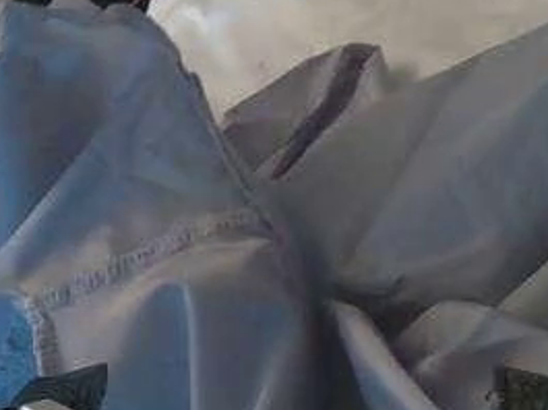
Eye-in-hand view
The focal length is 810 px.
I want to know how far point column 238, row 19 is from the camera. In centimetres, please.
71.0 cm or so.
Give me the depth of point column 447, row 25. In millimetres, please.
Around 460 mm.
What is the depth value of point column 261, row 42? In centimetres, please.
Roughly 65.5 cm.
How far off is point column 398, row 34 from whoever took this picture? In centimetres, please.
It's roughly 49.8 cm from the lens.
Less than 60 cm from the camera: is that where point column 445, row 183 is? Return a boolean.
True
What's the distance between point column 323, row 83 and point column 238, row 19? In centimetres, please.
Straight line: 27.8 cm.
